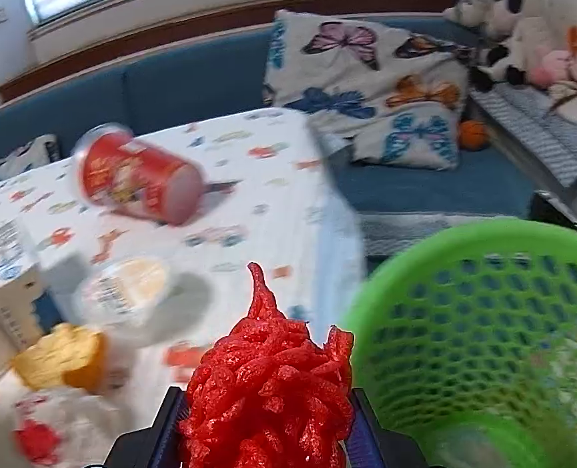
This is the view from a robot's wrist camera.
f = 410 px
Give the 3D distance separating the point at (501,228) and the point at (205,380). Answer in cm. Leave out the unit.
24.6
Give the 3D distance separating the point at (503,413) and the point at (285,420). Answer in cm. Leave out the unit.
37.5
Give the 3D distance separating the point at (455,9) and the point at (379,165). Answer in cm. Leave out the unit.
64.0
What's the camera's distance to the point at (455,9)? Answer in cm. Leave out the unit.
111.3
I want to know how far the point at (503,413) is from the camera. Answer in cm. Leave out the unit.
35.9
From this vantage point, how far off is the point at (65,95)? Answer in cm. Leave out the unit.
123.7
